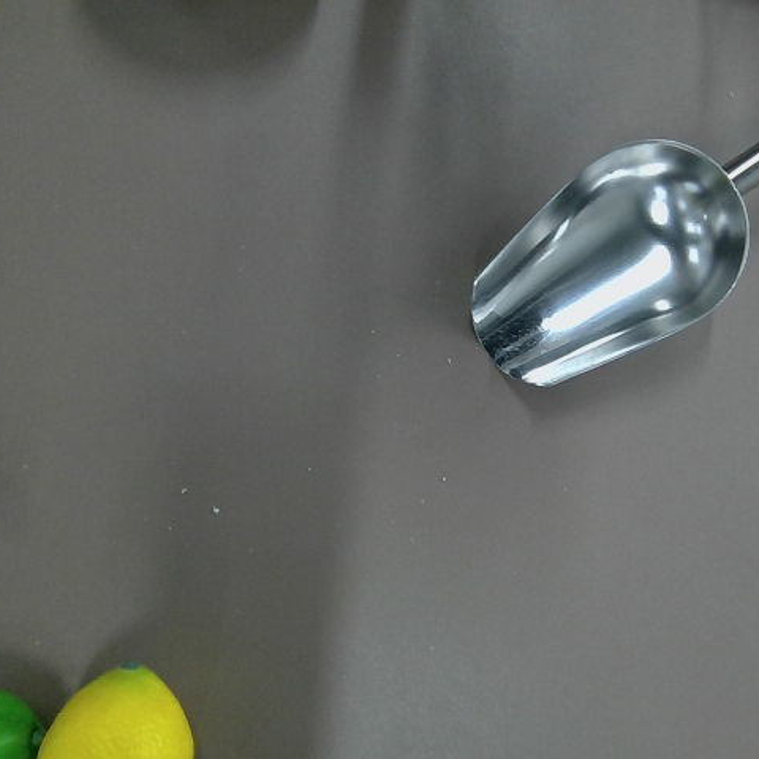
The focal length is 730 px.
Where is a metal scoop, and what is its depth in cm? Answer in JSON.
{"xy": [638, 245], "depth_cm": 38.4}
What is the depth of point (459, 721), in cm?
37.4
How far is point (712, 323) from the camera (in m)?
0.407
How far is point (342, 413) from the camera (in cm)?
38.7
